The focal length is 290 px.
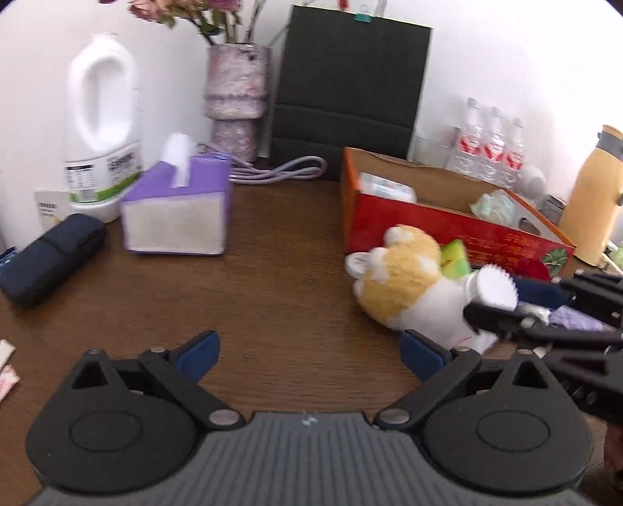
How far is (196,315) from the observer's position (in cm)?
20.8

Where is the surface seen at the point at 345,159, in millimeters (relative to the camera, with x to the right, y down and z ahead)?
(50, -142, 391)

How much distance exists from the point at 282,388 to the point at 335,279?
0.124m

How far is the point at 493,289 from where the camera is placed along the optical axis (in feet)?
0.512

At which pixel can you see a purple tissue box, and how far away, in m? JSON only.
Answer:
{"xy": [179, 206], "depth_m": 0.234}

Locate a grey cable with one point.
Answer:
(280, 171)

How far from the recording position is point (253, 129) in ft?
1.669

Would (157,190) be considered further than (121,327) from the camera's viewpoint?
Yes

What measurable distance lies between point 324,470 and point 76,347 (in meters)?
0.209

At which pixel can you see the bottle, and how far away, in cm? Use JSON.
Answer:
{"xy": [495, 290], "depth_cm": 15.6}

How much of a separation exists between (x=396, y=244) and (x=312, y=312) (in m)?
0.087

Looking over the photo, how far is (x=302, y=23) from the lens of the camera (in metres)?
0.376

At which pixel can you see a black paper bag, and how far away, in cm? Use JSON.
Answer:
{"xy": [347, 89], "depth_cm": 43.3}

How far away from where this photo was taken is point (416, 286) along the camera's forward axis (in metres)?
0.190

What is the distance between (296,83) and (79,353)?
48.8 cm

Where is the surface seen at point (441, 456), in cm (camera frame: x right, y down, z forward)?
(2.6, 3.9, 4.3)

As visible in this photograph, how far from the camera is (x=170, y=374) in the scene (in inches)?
2.97

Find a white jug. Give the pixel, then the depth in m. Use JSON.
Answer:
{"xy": [101, 120], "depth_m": 0.261}

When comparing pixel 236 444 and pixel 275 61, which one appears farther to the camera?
pixel 275 61

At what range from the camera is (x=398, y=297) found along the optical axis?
0.193 m

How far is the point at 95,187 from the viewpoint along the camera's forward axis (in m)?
0.260

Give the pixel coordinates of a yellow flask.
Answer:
(596,194)

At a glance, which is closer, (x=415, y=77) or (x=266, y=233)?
(x=266, y=233)
